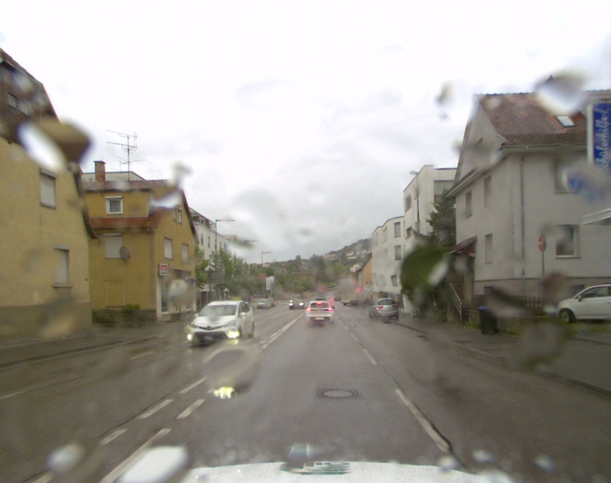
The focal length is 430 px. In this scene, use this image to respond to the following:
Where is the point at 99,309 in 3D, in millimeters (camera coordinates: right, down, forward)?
(-13826, 4584, 28685)

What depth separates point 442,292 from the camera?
975 inches

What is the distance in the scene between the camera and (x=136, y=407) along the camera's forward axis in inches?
238

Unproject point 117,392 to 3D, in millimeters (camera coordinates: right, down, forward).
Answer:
(-3254, 2585, 7208)

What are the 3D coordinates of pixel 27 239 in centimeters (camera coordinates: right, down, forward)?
(-1057, 0, 1664)

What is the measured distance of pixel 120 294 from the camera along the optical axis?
1131 inches

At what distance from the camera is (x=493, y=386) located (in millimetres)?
7229

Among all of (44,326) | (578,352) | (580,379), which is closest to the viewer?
(580,379)

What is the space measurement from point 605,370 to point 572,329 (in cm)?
796

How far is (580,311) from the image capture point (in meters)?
16.3

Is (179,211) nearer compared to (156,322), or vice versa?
(156,322)

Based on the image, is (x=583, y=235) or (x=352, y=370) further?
(x=583, y=235)

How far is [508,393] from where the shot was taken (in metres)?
6.66

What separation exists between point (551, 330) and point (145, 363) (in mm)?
13173

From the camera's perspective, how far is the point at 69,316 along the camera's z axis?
18.7 metres

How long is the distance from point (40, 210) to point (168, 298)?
14930mm

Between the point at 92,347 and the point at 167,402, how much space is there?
36.5 feet

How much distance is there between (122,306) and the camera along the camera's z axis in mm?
28664

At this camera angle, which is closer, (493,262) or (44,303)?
(44,303)

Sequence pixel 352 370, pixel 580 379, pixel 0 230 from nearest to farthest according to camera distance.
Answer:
pixel 580 379
pixel 352 370
pixel 0 230

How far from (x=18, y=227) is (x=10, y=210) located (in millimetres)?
658

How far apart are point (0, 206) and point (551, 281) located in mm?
21738

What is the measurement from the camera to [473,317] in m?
19.7
